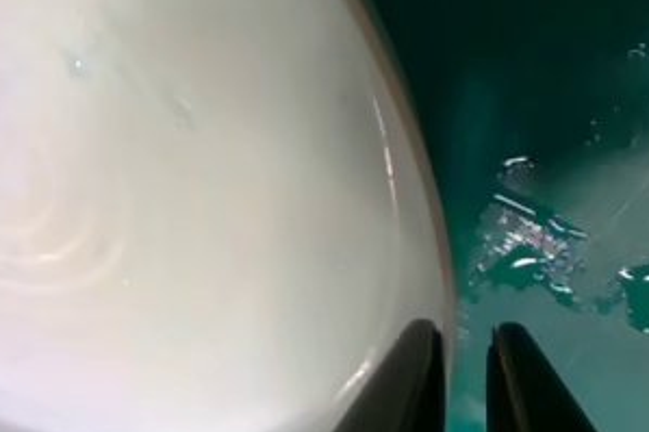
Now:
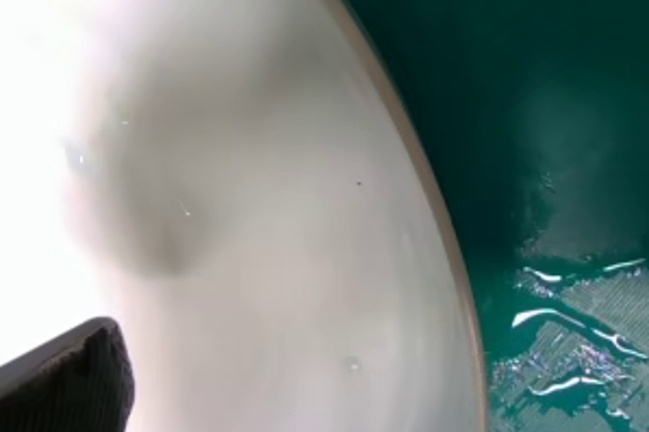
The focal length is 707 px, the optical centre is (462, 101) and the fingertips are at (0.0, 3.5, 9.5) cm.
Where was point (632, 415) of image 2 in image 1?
[575, 289]
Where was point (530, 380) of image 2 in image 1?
[480, 258]
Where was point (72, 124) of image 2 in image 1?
[67, 31]
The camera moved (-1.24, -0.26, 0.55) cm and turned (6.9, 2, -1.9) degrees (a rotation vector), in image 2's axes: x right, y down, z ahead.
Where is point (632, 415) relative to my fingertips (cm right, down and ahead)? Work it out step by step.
Match in image 1: (575, 289)
Lens distortion: small
With the camera's turn undone = (575, 289) rotated by (-6.9, -2, 1.9) degrees = (546, 386)
Parallax in x = 546 − 632 = -86 px
Pixels from centre = 546 − 462 = 84 px
Depth = (focal length × move right − pixels from centre × move ahead) ÷ parallax = (707 × (-1.24) − 84 × 0.55) ÷ (-86) = (-876.68 − 46.2) ÷ (-86) = -922.88 ÷ (-86) = 10.7 cm
Right of the camera = (x − centre x) × depth ÷ focal length = (632 − 462) × 10.7 ÷ 707 = 2.6 cm
Down from the camera = (y − centre y) × depth ÷ focal length = (415 − 101) × 10.7 ÷ 707 = 4.8 cm
From the fingertips = (right, down, depth) − fingertips = (2.6, 4.8, 10.7) − (0.0, 3.5, 9.5) = (2.6, 1.3, 1.2) cm
Is that point where the fingertips would close? maybe
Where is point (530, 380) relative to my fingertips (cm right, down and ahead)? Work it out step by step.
Match in image 1: (480, 258)
Lens distortion: small
With the camera's turn undone = (480, 258) rotated by (-6.9, -2, 1.9) degrees = (449, 350)
Parallax in x = 449 − 530 = -81 px
Pixels from centre = 449 − 462 = -13 px
Depth = (focal length × move right − pixels from centre × move ahead) ÷ parallax = (707 × (-1.24) − (-13) × 0.55) ÷ (-81) = (-876.68 − (-7.15)) ÷ (-81) = -869.53 ÷ (-81) = 10.7 cm
Right of the camera = (x − centre x) × depth ÷ focal length = (530 − 462) × 10.7 ÷ 707 = 1.0 cm
Down from the camera = (y − centre y) × depth ÷ focal length = (380 − 101) × 10.7 ÷ 707 = 4.2 cm
From the fingertips = (right, down, depth) − fingertips = (1.0, 4.2, 10.7) − (0.0, 3.5, 9.5) = (1.0, 0.7, 1.2) cm
Is that point where the fingertips would close? maybe
